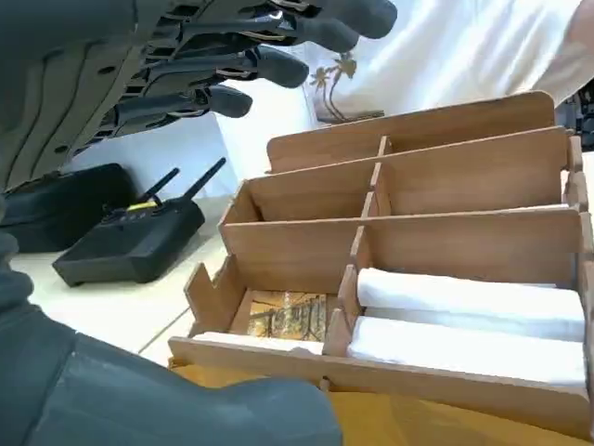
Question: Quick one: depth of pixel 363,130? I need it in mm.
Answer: 270 millimetres

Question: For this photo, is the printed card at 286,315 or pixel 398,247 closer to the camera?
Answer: pixel 398,247

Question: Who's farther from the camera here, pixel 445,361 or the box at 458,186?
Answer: the box at 458,186

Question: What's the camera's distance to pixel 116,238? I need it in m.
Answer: 0.514 metres

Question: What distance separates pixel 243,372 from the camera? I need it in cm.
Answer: 20.0 centimetres

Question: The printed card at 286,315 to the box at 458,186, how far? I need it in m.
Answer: 0.129 metres

